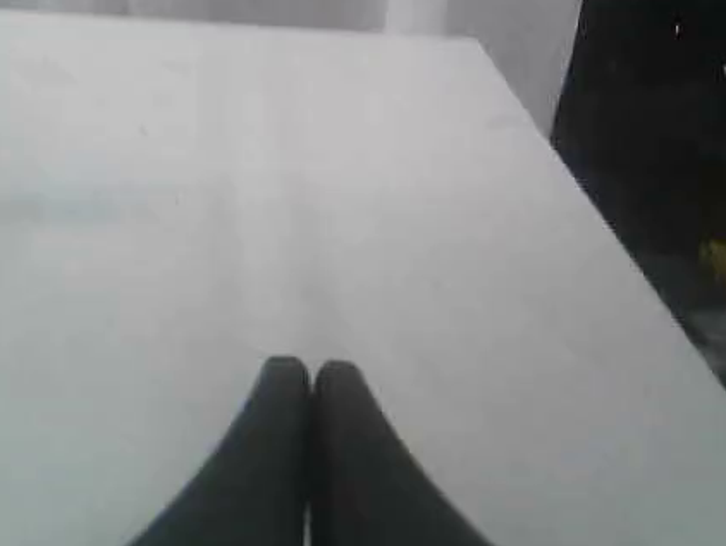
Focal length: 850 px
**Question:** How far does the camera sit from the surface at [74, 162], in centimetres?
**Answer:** roughly 49.3cm

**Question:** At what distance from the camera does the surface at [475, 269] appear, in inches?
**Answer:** roughly 17.8in

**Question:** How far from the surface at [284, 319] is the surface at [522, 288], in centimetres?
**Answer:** roughly 12.6cm

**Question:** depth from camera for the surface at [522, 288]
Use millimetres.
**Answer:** roughly 443mm

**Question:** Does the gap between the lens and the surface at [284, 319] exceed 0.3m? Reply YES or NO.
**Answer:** YES

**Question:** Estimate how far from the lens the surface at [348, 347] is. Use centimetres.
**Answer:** roughly 38.9cm

